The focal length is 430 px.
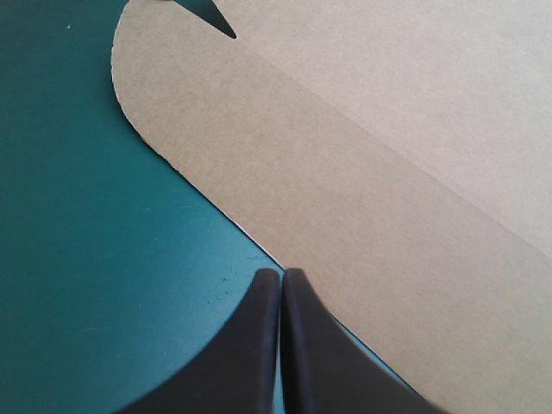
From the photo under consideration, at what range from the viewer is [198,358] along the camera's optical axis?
0.247 ft

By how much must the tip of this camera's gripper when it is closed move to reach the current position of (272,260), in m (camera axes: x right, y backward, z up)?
(-0.003, -0.138, -0.013)

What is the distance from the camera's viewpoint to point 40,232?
262mm

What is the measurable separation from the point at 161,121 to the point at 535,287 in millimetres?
264

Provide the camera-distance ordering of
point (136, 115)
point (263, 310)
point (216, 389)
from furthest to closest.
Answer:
point (136, 115) > point (263, 310) > point (216, 389)

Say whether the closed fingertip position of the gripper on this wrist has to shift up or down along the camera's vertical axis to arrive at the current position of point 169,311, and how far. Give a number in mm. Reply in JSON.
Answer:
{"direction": "down", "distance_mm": 38}

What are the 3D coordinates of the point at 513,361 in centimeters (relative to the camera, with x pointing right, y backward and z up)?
(13.0, -23.4, -9.5)

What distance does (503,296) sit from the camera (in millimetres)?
252

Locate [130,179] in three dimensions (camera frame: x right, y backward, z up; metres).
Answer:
(-0.096, -0.285, 0.005)

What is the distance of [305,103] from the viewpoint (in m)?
0.320

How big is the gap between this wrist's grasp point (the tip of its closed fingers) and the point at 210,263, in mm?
141

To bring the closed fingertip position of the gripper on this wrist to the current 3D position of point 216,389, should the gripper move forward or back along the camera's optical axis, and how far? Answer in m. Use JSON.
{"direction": "back", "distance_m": 0.058}

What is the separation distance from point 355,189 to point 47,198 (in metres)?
0.200

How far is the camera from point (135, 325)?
9.31 inches

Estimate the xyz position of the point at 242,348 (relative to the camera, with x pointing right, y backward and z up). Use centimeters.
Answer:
(-0.6, -7.9, -3.0)

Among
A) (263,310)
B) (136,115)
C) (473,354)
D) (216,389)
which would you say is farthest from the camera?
(136,115)

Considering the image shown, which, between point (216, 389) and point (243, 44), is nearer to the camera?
point (216, 389)

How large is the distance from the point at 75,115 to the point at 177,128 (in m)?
0.076

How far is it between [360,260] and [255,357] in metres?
0.192

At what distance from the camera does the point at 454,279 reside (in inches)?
10.08

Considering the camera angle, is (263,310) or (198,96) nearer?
(263,310)

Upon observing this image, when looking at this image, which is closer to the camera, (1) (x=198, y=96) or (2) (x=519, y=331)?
(2) (x=519, y=331)

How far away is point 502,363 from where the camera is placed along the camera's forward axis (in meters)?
0.233

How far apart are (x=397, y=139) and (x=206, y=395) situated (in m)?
0.270

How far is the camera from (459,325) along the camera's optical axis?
0.796 feet

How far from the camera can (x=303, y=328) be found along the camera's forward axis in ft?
0.284

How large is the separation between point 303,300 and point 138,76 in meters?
0.278
